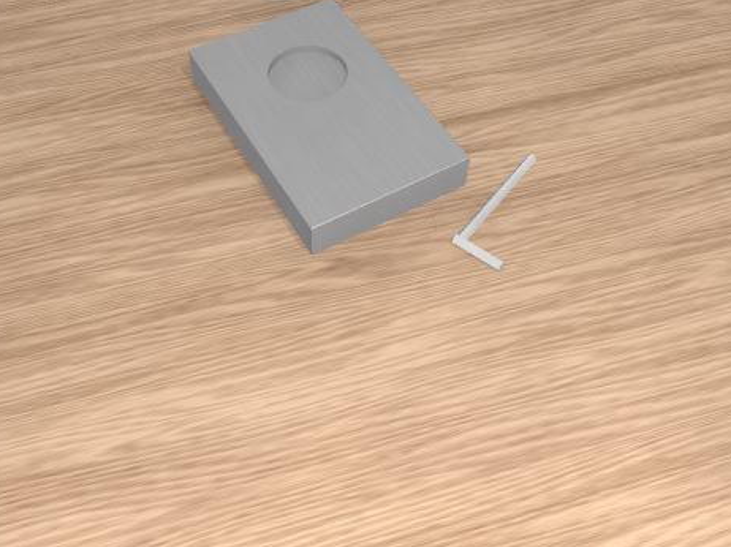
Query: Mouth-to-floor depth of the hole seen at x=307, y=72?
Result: 0.2 in.
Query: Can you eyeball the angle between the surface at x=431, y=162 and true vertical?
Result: 90 deg.
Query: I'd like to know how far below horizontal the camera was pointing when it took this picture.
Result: 56 deg.
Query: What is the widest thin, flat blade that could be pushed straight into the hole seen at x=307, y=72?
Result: 1.8 in.
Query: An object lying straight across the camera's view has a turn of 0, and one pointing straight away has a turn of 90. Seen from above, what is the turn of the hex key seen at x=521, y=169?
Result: 53 deg.
